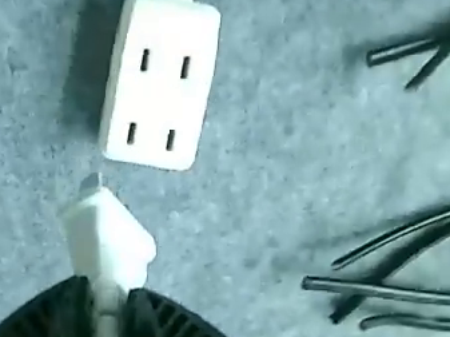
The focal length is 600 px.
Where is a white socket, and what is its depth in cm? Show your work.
Position in the image: (160, 78)
Edges: (111, 59), (212, 78)
Apparent size = √((212 - 111)² + (78 - 59)²) = 103 px
Real size ≈ 3.0 cm
Distance = focal length × real size / apparent size = 600 × 3.0 / 103 = 17.5 cm
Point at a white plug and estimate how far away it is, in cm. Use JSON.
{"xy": [108, 241], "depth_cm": 13.9}
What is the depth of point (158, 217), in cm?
21.0
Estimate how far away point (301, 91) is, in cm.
19.8
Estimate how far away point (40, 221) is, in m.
0.20
